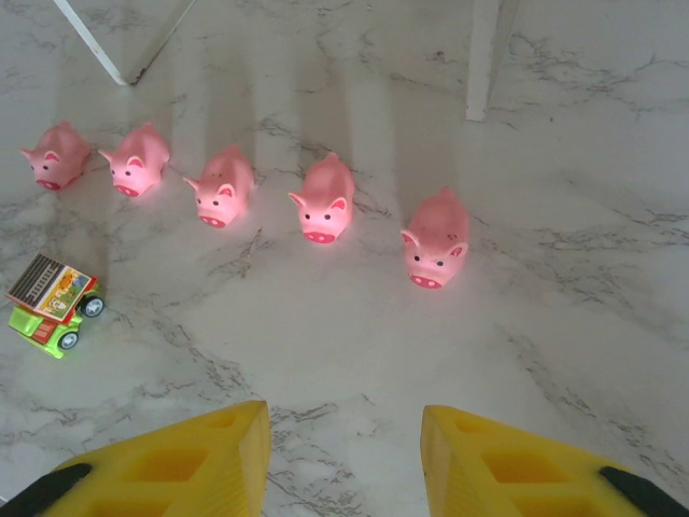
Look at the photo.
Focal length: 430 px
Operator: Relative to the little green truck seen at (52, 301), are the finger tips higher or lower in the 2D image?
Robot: lower
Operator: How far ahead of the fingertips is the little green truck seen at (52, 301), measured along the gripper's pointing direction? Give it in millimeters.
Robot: 126
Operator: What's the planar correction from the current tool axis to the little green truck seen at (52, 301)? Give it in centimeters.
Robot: 16.0 left, 4.2 down
